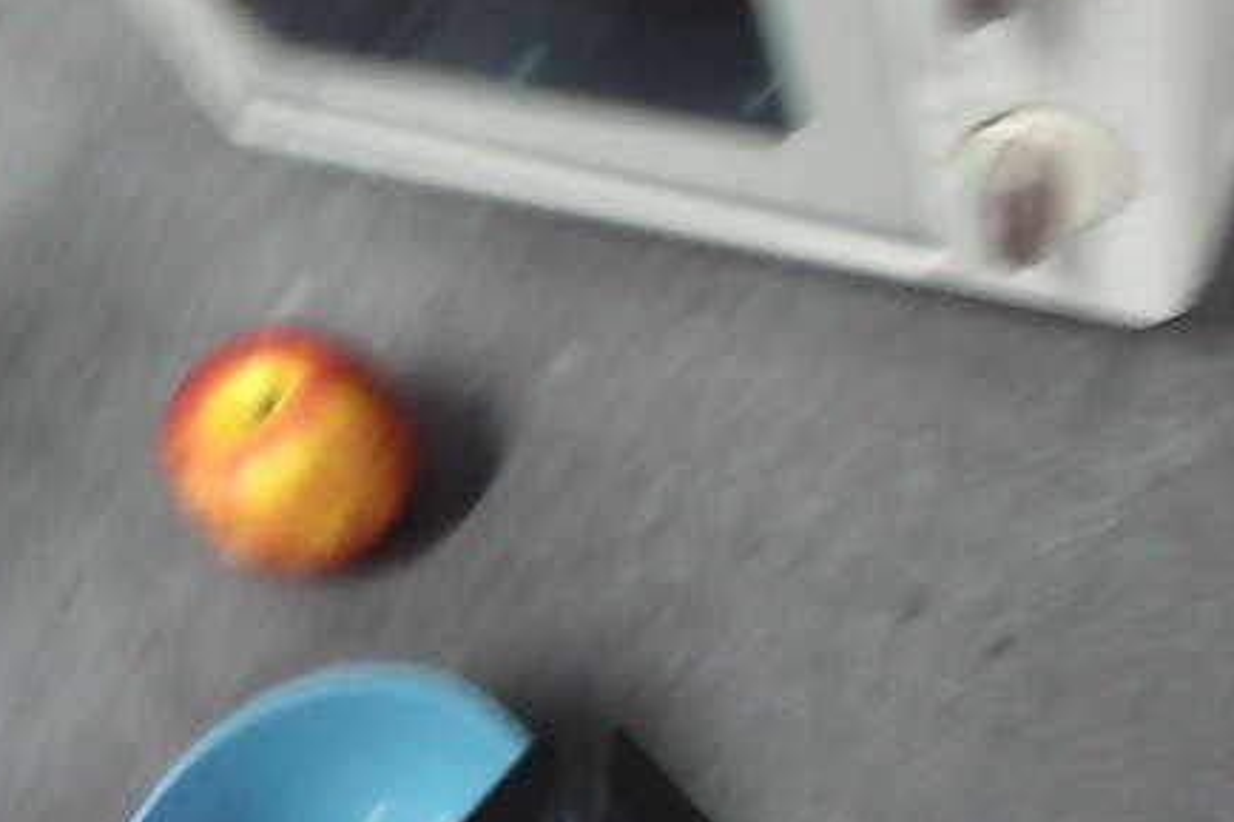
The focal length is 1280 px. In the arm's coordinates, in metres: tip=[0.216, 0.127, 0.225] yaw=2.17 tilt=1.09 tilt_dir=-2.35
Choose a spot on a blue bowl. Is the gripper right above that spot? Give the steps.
Blue bowl: at (317, 797)
Going straight down, the gripper lands: below the image
Offset right in the image ≈ -0.134 m
Offset up in the image ≈ 0.091 m
Image right, in the arm's axes = (cos(yaw), sin(yaw)) = (cos(2.17), sin(2.17)) = (-0.564, 0.826)
Image up, in the arm's axes = (-sin(yaw), cos(yaw)) = (-0.826, -0.564)
Move = offset right · image right + offset up · image up = -0.134 · (-0.564, 0.826) + 0.091 · (-0.826, -0.564) = (0.000, -0.162) m
New position = tip + move = (0.216, 0.127) + (0.000, -0.162) = (0.216, -0.035) m
Distance to move = √(0.000² + (-0.162)²) = 0.162 m
Lined up (within 0.02 m)? 0.162 ≥ 0.02, so no
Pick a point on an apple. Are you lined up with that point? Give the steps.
Apple: at (285, 439)
Going straight down, the gripper lands: below the image
Offset right in the image ≈ -0.134 m
Offset up in the image ≈ 0.181 m
Image right, in the arm's axes = (cos(yaw), sin(yaw)) = (cos(2.17), sin(2.17)) = (-0.564, 0.826)
Image up, in the arm's axes = (-sin(yaw), cos(yaw)) = (-0.826, -0.564)
Move = offset right · image right + offset up · image up = -0.134 · (-0.564, 0.826) + 0.181 · (-0.826, -0.564) = (-0.074, -0.213) m
New position = tip + move = (0.216, 0.127) + (-0.074, -0.213) = (0.142, -0.086) m
Distance to move = √((-0.074)² + (-0.213)²) = 0.225 m
Lined up (within 0.02 m)? 0.225 ≥ 0.02, so no
